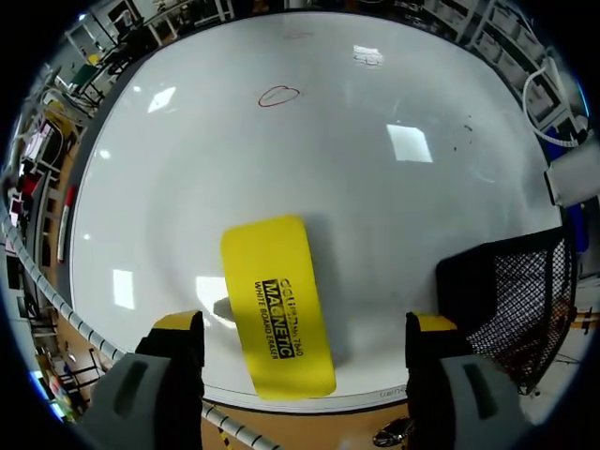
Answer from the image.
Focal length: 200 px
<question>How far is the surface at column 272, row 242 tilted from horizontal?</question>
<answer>1 degree</answer>
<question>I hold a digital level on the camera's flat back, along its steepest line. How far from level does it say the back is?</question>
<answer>12 degrees</answer>
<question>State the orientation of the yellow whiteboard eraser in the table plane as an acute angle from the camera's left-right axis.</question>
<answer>79 degrees</answer>
